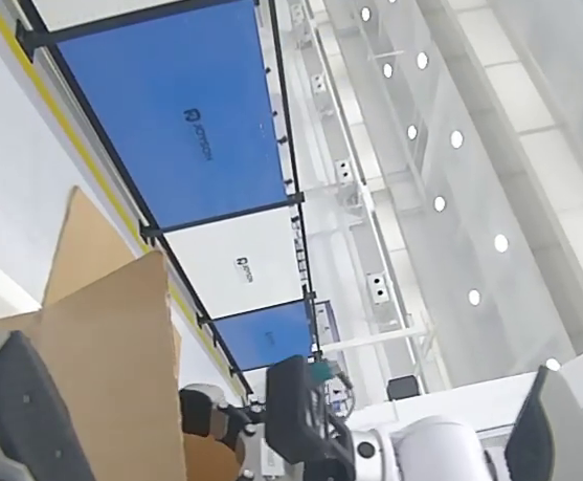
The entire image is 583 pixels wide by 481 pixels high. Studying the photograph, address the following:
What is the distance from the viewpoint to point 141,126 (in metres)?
2.883

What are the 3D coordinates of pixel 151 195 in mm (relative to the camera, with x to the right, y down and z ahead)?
(-887, -283, 3271)

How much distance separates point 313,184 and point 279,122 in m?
4.129

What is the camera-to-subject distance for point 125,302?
303 millimetres

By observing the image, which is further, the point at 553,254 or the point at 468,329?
the point at 468,329

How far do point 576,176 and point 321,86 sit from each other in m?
3.646

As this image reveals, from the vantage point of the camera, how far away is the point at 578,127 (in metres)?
5.760

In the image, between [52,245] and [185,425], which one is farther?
[52,245]

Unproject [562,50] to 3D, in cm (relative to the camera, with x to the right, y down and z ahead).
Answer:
(289.9, -201.5, 580.2)

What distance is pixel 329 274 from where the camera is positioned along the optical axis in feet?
22.522

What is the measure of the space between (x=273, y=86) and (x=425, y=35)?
5.303 meters

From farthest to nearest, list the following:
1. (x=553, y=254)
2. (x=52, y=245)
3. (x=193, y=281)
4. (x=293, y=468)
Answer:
(x=553, y=254) → (x=193, y=281) → (x=52, y=245) → (x=293, y=468)

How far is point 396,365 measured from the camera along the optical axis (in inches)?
252.83

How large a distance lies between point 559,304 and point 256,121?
415.6 cm

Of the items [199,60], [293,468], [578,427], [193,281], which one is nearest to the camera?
[578,427]

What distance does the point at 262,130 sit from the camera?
2986mm

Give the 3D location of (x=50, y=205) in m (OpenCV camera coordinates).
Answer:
(-1.062, -0.156, 2.245)

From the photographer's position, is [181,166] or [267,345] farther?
[267,345]

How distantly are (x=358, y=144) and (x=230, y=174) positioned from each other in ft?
15.216

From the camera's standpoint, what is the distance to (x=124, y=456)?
249 millimetres

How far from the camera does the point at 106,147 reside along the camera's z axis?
2.940 meters

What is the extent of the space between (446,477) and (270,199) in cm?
308.2

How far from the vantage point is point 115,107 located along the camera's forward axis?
2.763 m
